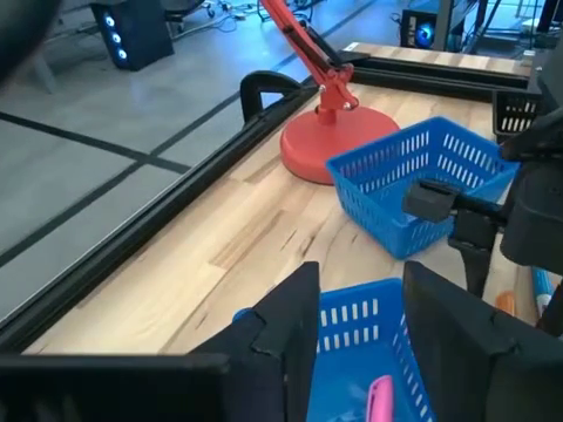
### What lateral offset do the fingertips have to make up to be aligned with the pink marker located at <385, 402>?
About 2.4 cm to the right, I think.

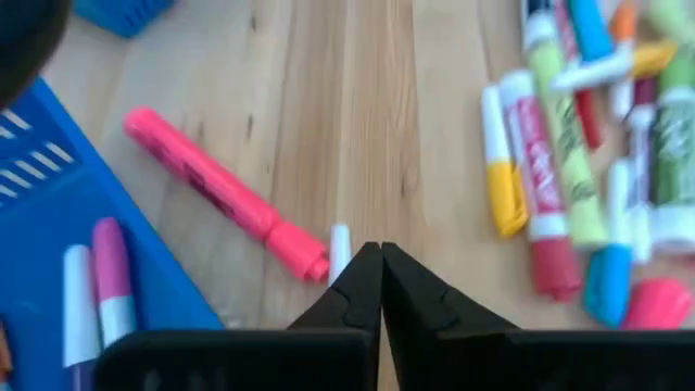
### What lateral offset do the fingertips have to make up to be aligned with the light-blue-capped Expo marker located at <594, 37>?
About 13.4 cm to the right, I think.

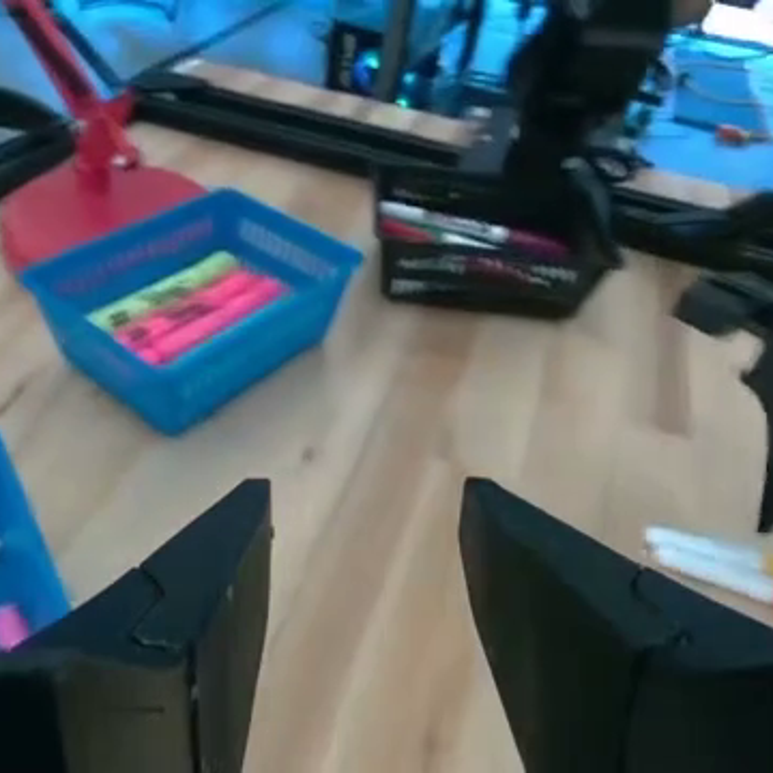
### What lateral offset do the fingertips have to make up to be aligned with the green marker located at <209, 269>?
About 7.1 cm to the left, I think.

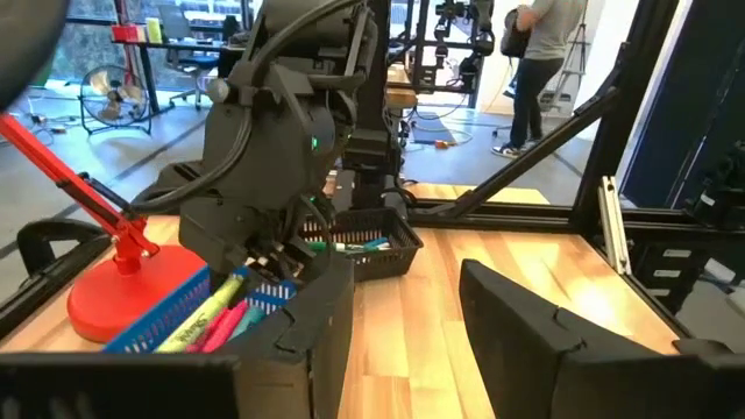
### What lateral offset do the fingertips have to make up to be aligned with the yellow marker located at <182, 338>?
About 17.4 cm to the left, I think.

